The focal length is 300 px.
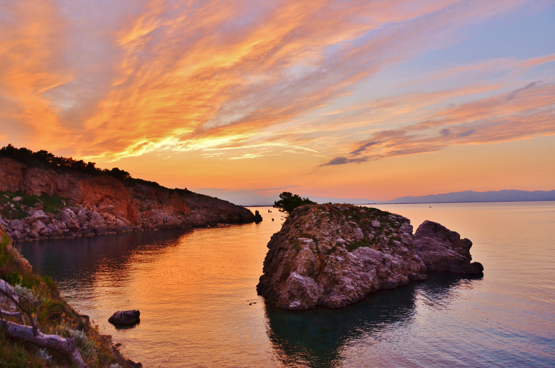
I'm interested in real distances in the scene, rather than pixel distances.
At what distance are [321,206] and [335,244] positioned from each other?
389 inches

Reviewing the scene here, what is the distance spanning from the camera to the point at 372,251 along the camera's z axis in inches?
1911

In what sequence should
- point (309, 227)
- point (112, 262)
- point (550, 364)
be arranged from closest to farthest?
point (550, 364)
point (309, 227)
point (112, 262)

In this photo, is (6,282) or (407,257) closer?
(6,282)

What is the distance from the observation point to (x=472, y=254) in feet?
242

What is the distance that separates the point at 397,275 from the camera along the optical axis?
4975 centimetres

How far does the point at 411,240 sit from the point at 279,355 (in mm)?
39705

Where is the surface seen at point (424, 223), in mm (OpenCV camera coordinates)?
(31168, 8425, 63625)

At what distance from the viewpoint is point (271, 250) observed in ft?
165

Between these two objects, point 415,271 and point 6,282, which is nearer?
point 6,282

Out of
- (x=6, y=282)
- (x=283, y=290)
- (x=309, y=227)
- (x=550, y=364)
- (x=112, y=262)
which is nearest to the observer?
(x=6, y=282)

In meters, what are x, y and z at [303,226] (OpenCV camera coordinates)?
(4.13, 6.80, 48.44)

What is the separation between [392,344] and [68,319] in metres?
27.0

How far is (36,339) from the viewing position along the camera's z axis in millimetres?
10664

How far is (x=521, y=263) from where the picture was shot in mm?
60906

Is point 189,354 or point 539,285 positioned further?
point 539,285

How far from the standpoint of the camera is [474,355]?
26.6m

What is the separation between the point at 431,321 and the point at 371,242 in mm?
18959

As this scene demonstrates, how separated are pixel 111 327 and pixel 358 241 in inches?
1440

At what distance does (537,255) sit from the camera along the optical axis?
225ft

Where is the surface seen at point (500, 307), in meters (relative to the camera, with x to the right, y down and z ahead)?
(28.38, 15.75, 38.12)

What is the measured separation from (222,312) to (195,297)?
8.17 m

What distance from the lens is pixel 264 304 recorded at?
4072 cm
